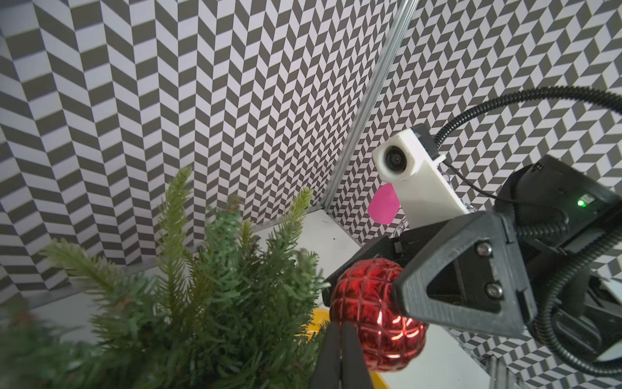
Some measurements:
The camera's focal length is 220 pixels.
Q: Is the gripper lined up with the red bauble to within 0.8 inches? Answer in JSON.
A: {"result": false}
